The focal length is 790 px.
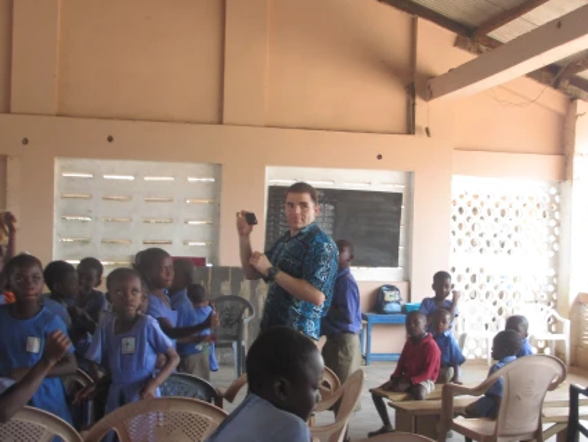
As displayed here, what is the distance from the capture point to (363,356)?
8888 millimetres

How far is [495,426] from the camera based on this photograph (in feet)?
13.4

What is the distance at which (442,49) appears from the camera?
9480mm

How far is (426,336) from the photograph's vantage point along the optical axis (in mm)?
5204

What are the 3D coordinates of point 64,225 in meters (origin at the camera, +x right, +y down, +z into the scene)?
(-2.48, 0.05, 8.67)

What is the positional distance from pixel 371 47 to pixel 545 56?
8.92 ft

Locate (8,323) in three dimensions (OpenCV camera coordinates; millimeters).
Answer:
(-1176, 425, 3290)

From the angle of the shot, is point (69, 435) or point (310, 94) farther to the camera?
point (310, 94)

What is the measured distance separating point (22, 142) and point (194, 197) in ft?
6.18

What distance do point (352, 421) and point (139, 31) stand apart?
5.16m

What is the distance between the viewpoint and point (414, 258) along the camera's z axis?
9179 mm

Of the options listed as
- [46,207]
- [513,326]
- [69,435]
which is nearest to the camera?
[69,435]

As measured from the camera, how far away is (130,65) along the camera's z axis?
29.2 ft

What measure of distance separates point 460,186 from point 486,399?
5.34 metres

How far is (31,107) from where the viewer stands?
28.1 ft

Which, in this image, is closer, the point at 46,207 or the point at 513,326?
the point at 513,326

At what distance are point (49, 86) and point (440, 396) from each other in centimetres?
573

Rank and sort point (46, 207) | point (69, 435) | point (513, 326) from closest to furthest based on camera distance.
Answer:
point (69, 435)
point (513, 326)
point (46, 207)

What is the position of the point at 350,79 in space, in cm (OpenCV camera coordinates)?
(67, -164, 934)

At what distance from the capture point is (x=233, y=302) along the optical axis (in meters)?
7.20

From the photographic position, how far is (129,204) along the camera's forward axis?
879 centimetres

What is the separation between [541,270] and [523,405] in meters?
5.82

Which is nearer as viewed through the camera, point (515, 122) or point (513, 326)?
point (513, 326)
